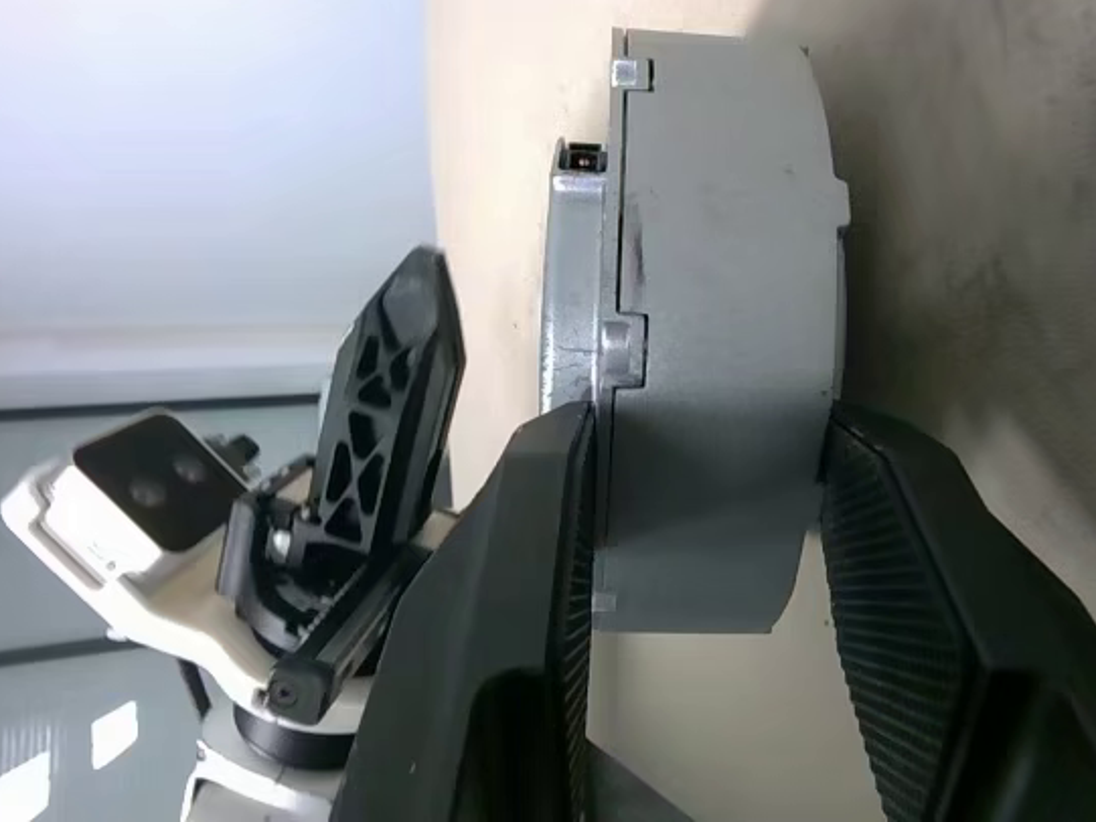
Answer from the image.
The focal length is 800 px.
Lengthwise, the motor housing comes in at around seventy-five millimetres.
In this image, the depth of the motor housing is roughly eighty-five millimetres.
